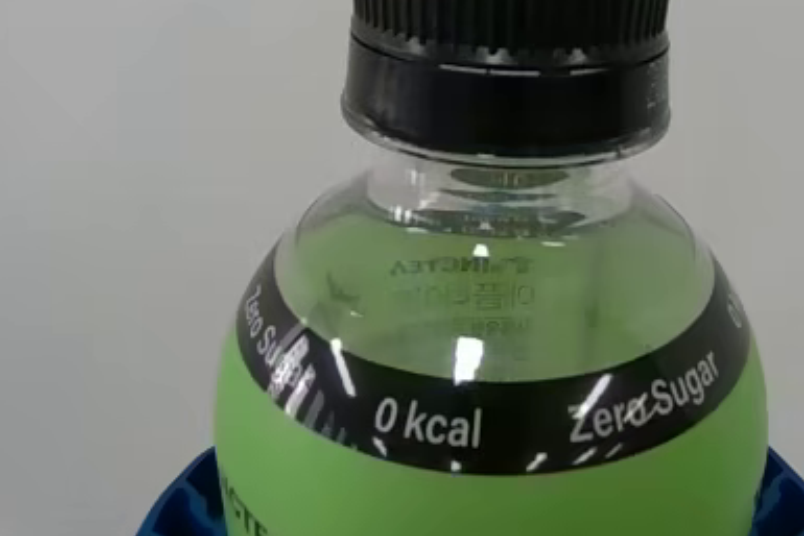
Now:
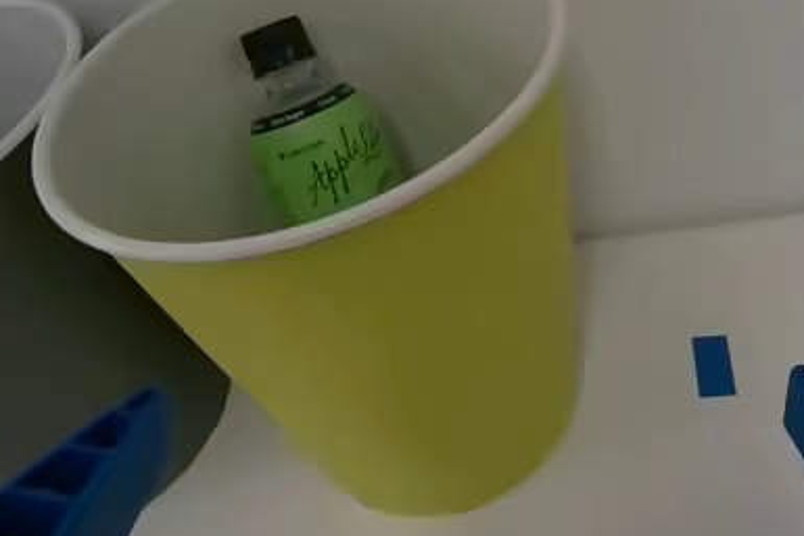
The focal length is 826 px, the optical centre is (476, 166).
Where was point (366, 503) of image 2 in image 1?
out of view
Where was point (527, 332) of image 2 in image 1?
out of view
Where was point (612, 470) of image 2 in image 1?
out of view
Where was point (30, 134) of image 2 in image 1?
out of view
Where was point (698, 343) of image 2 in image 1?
out of view
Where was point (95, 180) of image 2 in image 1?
out of view
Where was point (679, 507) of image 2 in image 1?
out of view
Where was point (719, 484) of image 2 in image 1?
out of view
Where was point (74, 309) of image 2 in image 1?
out of view
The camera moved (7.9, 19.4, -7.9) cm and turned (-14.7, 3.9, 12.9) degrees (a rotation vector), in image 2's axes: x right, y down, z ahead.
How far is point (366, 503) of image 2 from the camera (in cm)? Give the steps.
In image 1: out of view, so can't triangulate
Depth by eye ≈ 40.9 cm
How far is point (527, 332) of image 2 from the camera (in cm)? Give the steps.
In image 1: out of view, so can't triangulate
Depth by eye ≈ 33.4 cm
